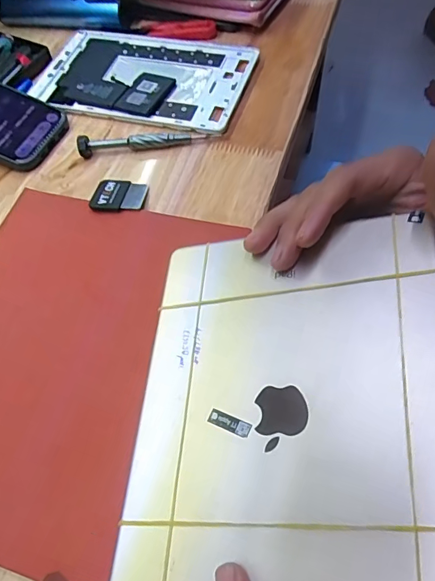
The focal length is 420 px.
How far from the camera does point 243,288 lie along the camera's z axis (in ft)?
0.871

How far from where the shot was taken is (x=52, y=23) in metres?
0.477

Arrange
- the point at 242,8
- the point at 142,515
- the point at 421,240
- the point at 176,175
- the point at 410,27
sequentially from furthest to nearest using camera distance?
1. the point at 410,27
2. the point at 242,8
3. the point at 176,175
4. the point at 421,240
5. the point at 142,515

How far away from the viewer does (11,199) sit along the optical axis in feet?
1.180

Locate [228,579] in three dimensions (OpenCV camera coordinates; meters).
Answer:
(0.005, 0.125, 0.174)

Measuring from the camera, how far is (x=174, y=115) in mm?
395

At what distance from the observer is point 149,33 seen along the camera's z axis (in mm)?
460

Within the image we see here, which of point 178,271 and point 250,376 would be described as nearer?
point 250,376

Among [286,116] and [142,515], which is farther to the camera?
[286,116]

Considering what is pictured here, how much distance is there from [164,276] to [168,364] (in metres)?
0.069

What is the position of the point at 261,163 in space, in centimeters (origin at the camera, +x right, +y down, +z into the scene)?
(3.7, -10.5, 36.3)

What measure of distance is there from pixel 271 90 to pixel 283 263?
0.228m

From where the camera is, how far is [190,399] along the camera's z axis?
234 mm

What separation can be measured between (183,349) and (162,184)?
0.163 meters

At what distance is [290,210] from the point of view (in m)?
0.272

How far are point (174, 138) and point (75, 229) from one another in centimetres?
11.9

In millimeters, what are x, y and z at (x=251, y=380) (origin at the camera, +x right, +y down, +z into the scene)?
(18, 50, 231)

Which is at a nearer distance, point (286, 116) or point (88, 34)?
point (286, 116)

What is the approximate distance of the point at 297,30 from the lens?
453mm

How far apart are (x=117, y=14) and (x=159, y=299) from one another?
34.1 centimetres

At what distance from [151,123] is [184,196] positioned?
0.296 ft

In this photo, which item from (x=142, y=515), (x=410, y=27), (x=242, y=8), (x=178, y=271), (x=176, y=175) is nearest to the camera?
(x=142, y=515)

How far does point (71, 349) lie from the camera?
0.272m
